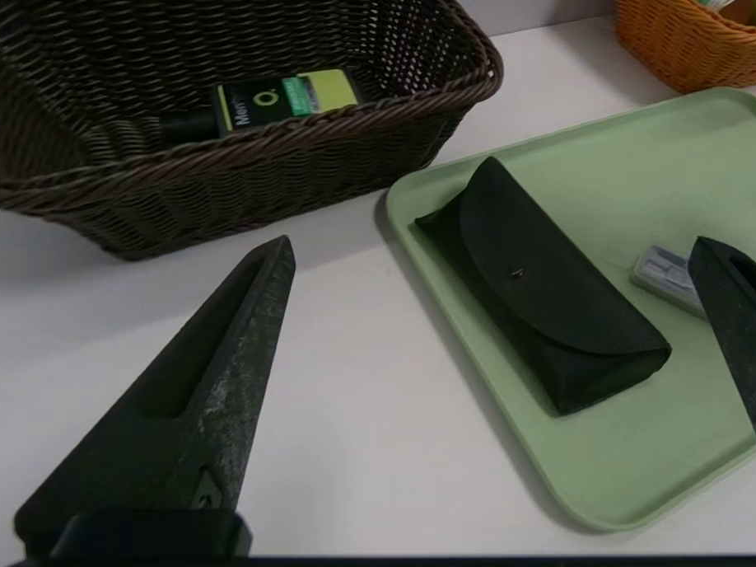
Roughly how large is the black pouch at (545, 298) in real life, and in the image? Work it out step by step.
Physical size: about 15.6 cm
Endpoints: (457, 197), (624, 389)
Size in pixels = sqrt((624 - 457)^2 + (389 - 197)^2) = 254 px
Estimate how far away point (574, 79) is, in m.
0.505
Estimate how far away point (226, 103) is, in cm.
35.6
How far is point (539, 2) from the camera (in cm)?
53.7
